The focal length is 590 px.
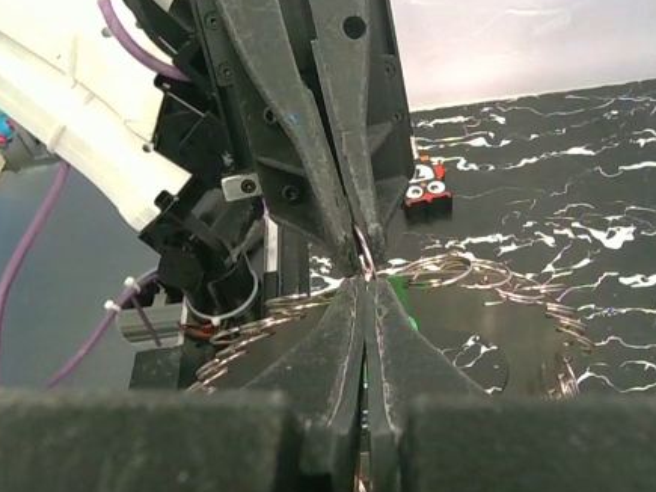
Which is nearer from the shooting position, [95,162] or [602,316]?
[95,162]

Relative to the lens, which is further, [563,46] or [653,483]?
[563,46]

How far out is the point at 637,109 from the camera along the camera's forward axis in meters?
0.651

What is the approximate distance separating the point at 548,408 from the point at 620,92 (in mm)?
749

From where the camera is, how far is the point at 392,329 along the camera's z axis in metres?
0.107

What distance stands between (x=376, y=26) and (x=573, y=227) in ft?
1.363

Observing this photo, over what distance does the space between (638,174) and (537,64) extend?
0.218m

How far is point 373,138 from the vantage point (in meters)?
0.199

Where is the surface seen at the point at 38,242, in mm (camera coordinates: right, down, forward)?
(-307, -5, 652)

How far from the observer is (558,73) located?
73.3cm

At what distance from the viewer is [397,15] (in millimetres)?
674

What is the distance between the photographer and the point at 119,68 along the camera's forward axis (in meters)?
0.344

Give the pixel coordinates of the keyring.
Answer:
(451, 266)

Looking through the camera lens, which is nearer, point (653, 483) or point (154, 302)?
point (653, 483)

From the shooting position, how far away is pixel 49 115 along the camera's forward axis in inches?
15.82

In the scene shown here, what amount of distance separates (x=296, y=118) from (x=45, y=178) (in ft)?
2.104

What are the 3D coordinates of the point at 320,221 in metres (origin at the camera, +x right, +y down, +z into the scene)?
(-0.002, -0.008, 0.186)

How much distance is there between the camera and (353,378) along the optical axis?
0.087 meters
